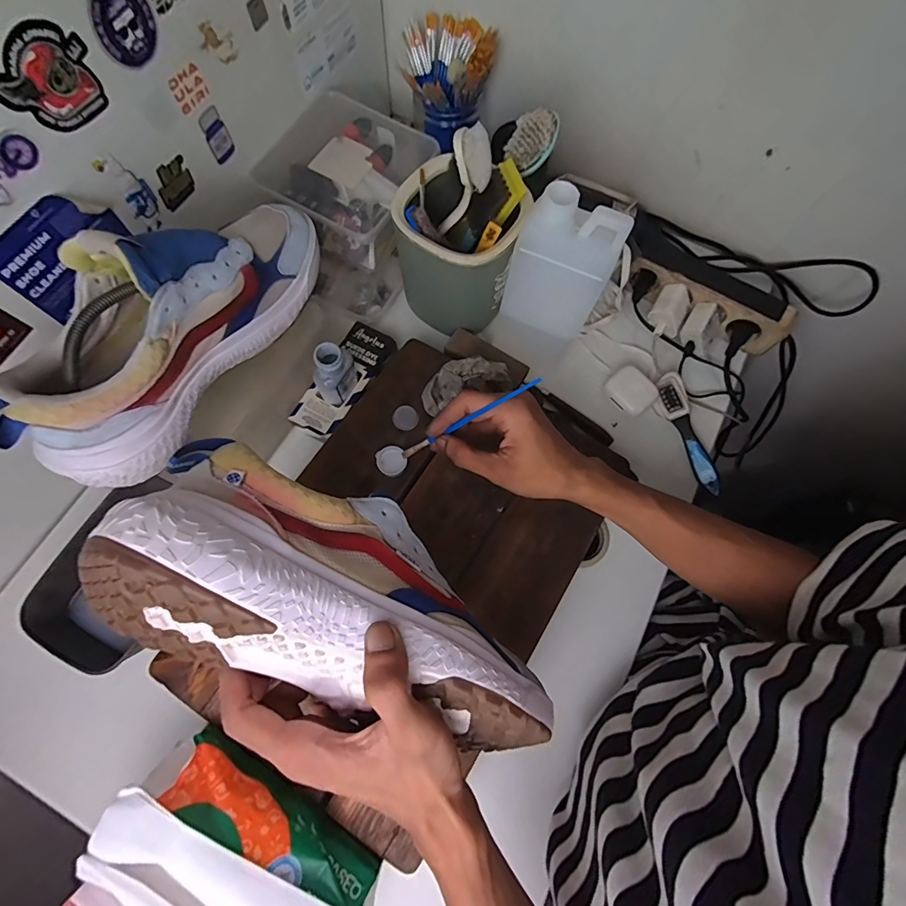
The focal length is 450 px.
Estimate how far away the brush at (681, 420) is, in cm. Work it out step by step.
Opposite edges: (666, 373), (714, 495)
Physical size across the line of sight ≈ 15.1 cm
Apparent size = √((714 − 666)² + (495 − 373)²) = 131 px
Depth = focal length × physical size ÷ apparent size = 450 × 15.1 ÷ 131 = 51.9 cm
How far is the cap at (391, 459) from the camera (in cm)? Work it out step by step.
Opposite edges: (375, 461), (408, 461)
Physical size across the line of sight ≈ 3.3 cm
Apparent size = 408 − 375 = 33 px
Depth = focal length × physical size ÷ apparent size = 450 × 3.3 ÷ 33 = 45.0 cm
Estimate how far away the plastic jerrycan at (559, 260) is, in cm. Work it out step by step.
Opposite edges: (576, 186), (509, 319)
Physical size across the line of sight ≈ 13.9 cm
Apparent size = √((576 − 509)² + (319 − 186)²) = 149 px
Depth = focal length × physical size ÷ apparent size = 450 × 13.9 ÷ 149 = 42.0 cm
